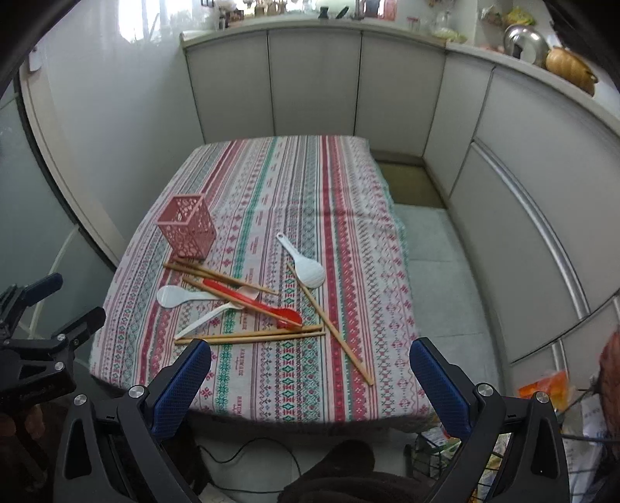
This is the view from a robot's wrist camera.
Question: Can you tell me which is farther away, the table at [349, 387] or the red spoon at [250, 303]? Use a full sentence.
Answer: Between the red spoon at [250, 303] and the table at [349, 387], the one that lies farther from the camera is the red spoon.

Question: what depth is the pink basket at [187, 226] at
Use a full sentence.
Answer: Relative to the camera, the pink basket at [187, 226] sits at a depth of 34.5 centimeters.

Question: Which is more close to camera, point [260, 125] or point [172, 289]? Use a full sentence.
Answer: Comparing how far point [260, 125] and point [172, 289] are from the camera, the nearer is point [172, 289].

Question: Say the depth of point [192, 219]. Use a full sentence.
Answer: In camera coordinates, point [192, 219] has a depth of 34.7 centimeters.

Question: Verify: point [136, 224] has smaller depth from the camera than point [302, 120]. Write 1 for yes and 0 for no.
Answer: 1

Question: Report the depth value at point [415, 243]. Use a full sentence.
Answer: Measured from the camera, point [415, 243] is 86.8 centimeters away.

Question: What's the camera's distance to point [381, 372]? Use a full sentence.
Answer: The camera is separated from point [381, 372] by 31.0 centimeters.

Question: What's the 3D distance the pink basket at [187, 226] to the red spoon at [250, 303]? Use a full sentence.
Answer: The actual distance between the pink basket at [187, 226] and the red spoon at [250, 303] is close to 16.4 centimeters.

